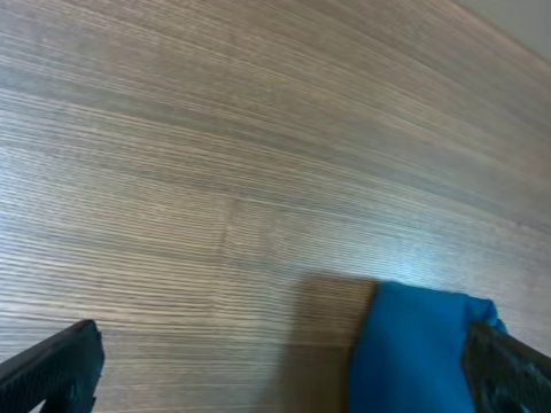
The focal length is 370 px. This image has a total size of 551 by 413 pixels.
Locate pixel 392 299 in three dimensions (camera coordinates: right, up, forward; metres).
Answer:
(0.103, -0.083, 0.325)

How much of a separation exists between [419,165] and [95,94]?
291 mm

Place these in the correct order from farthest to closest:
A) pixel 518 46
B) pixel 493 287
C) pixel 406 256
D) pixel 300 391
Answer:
pixel 518 46, pixel 493 287, pixel 406 256, pixel 300 391

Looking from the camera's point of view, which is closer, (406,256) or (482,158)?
(406,256)

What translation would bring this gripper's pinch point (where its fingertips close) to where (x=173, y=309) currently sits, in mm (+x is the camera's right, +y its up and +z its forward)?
(-72, -37, 163)

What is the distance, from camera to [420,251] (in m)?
0.357

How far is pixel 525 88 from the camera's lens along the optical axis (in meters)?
0.458

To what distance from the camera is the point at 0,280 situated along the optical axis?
0.724ft

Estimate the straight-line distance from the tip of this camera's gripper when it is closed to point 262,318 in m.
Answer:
0.196

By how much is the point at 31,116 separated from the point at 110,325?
14.1 centimetres

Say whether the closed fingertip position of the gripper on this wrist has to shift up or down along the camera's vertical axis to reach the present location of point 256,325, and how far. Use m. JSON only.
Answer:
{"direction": "down", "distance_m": 0.056}

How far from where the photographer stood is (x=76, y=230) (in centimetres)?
23.9

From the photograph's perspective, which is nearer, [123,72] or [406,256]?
[123,72]

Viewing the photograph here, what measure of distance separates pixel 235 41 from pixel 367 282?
232mm

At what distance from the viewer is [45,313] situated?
22.8cm

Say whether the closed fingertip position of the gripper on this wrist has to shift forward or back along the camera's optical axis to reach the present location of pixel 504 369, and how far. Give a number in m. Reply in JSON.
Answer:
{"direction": "back", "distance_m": 0.019}

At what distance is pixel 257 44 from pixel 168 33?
0.235 ft

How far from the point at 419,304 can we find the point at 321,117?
0.188m

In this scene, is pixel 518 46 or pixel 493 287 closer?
pixel 493 287

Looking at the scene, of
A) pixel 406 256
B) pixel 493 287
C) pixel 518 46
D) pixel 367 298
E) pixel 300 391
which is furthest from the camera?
pixel 518 46

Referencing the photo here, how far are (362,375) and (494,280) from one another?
7.91 inches

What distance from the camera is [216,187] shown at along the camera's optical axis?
0.280m

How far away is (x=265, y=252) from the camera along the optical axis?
0.291 metres

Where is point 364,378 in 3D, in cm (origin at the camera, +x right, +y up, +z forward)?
(7.3, -14.0, 30.0)

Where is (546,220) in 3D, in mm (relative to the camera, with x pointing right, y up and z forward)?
(337, -18, 449)

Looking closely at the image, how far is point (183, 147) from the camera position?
10.75 inches

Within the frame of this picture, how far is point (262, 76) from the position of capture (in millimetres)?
306
